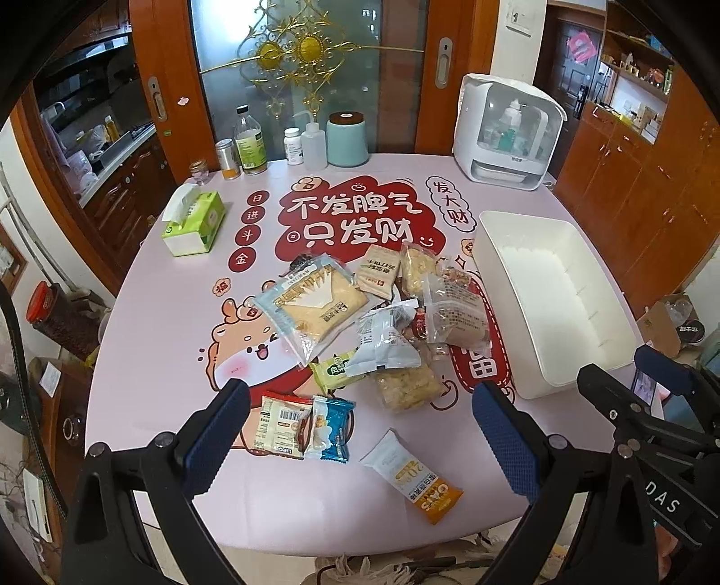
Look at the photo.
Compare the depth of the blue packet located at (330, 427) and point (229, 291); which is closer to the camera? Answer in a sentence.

Between the blue packet located at (330, 427) and point (229, 291), the lens is nearest to the blue packet located at (330, 427).

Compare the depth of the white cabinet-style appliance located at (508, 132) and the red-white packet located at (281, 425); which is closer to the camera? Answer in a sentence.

Between the white cabinet-style appliance located at (508, 132) and the red-white packet located at (281, 425), the lens is nearest to the red-white packet.

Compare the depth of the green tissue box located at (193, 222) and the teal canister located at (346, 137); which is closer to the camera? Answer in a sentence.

Between the green tissue box located at (193, 222) and the teal canister located at (346, 137), the lens is nearest to the green tissue box.

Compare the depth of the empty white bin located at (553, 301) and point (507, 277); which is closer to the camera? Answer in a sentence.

Between the empty white bin located at (553, 301) and point (507, 277), the lens is nearest to point (507, 277).

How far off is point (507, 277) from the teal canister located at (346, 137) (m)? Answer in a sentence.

The 3D distance between the teal canister located at (346, 137) and point (507, 277) comes to 0.509 m.

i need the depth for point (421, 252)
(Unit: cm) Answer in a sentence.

From where the picture was taken, point (421, 252) is about 44.2 cm away.

